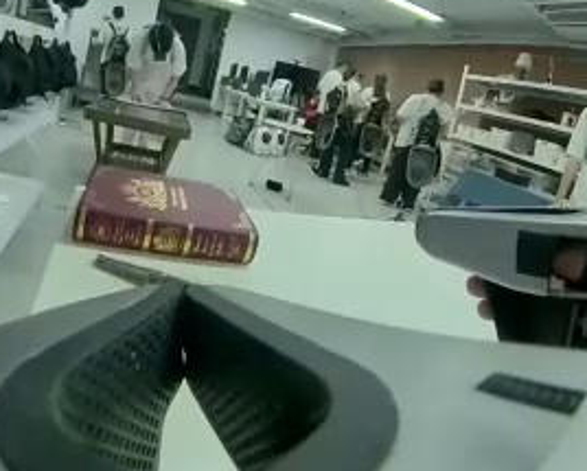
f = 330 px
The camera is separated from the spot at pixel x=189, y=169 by 122.4 inches.
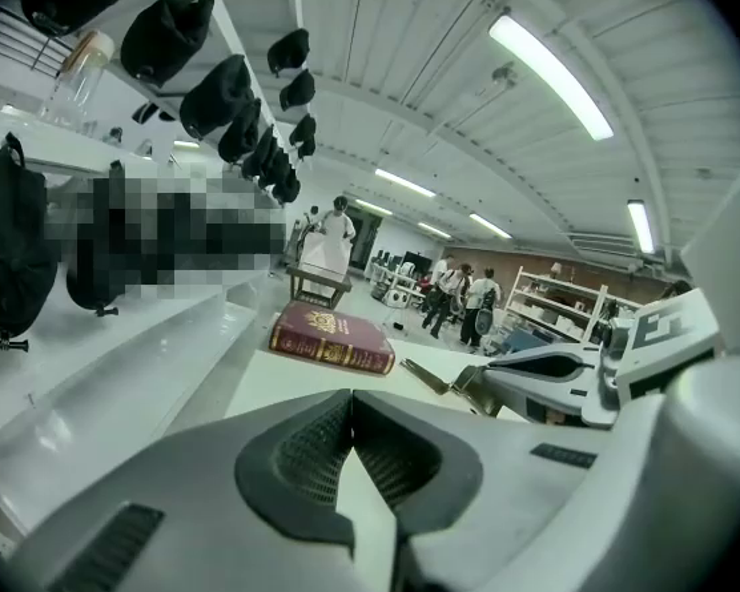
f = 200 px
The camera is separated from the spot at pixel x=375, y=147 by 123.3 inches.
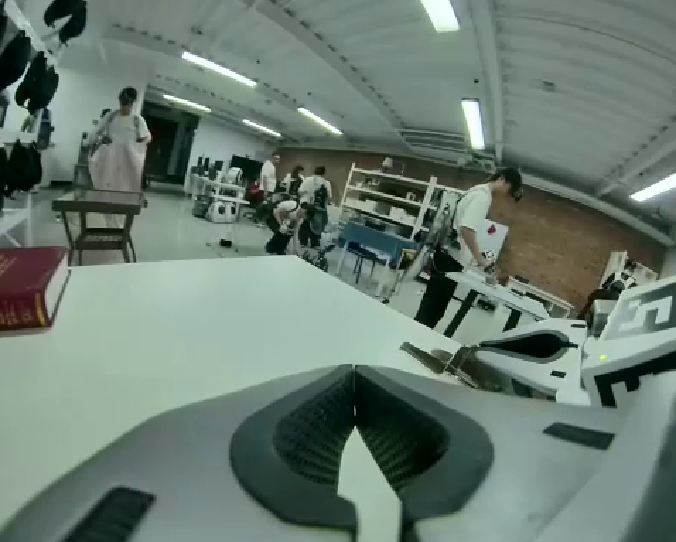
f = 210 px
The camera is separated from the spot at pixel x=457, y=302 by 136.5 inches.
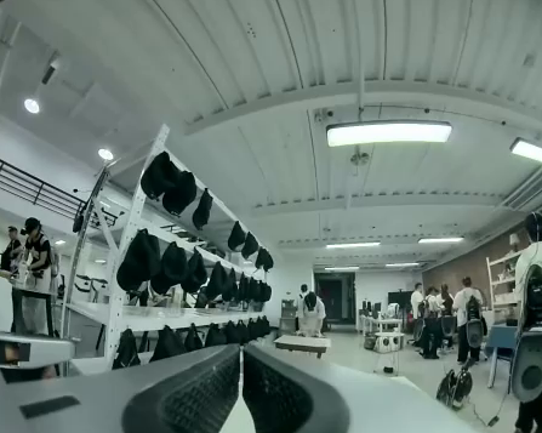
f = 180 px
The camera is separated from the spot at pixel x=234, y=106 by 67.9 inches.
